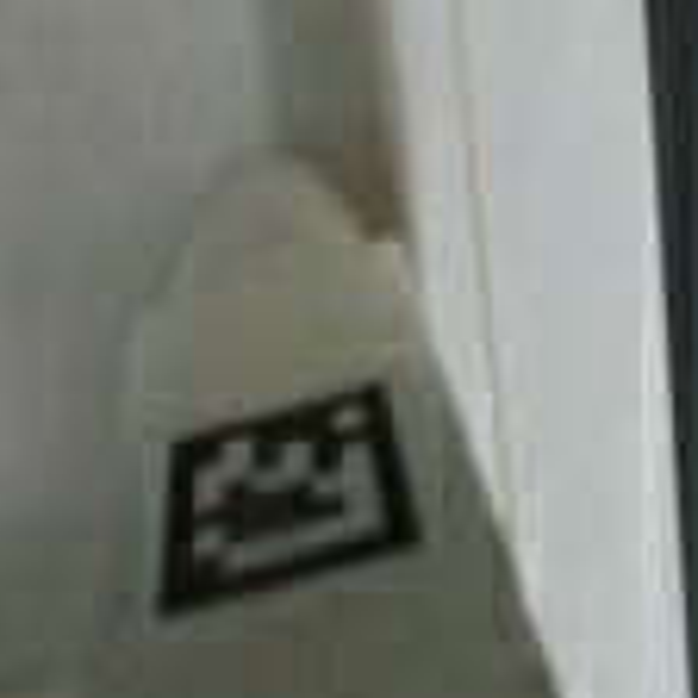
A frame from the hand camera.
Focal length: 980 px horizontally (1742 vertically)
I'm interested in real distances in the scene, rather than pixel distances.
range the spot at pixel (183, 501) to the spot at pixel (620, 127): 6cm
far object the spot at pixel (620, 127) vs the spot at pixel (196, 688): the spot at pixel (620, 127)
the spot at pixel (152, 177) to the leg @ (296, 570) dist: 7cm
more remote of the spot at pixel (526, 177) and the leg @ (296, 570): the spot at pixel (526, 177)
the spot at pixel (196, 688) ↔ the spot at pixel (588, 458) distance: 7cm
